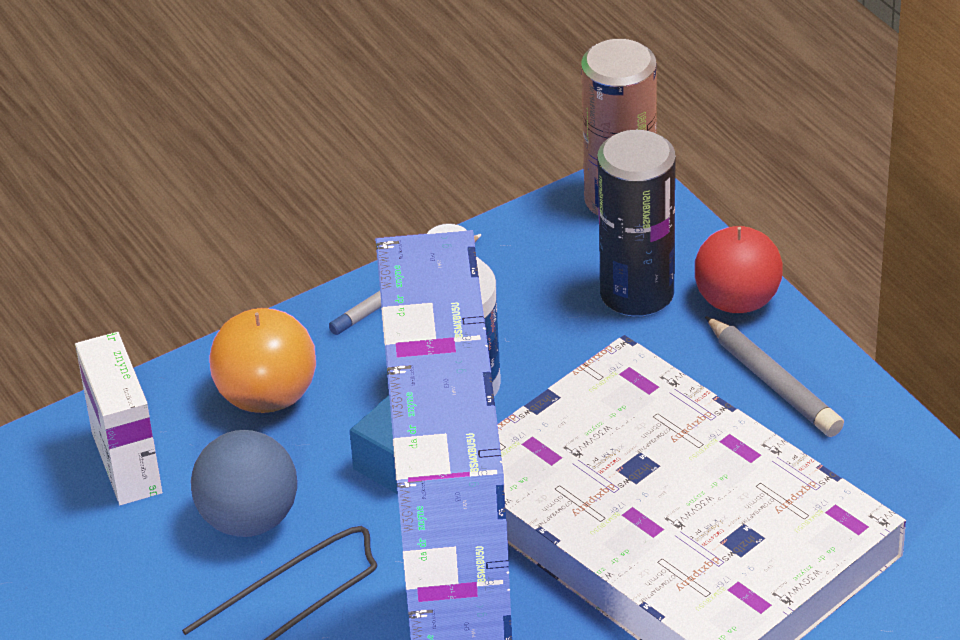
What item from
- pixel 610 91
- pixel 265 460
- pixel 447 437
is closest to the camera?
pixel 447 437

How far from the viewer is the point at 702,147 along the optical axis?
3336 mm

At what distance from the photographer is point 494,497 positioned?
151.7 cm

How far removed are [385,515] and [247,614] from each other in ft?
0.395

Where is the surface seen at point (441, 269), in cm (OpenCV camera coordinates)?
(-2.2, -2.9, 162.4)

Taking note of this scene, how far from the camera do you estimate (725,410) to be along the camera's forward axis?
6.259ft

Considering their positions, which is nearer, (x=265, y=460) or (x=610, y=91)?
(x=265, y=460)

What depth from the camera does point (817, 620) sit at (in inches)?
71.39

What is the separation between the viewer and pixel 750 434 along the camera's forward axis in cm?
189.0

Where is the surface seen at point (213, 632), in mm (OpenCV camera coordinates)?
(-170, 200, 1829)

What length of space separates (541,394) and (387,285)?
33.1 cm

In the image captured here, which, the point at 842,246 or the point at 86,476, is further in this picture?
the point at 842,246

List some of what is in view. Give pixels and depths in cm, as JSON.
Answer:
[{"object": "box", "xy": [119, 418], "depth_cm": 186.3}, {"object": "can", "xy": [636, 222], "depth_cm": 196.3}]

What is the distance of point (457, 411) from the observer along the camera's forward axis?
60.61 inches

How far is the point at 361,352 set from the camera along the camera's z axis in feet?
6.606

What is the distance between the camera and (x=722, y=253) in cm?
199.3

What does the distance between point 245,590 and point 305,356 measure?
181 mm

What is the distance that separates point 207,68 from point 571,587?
5.757 ft
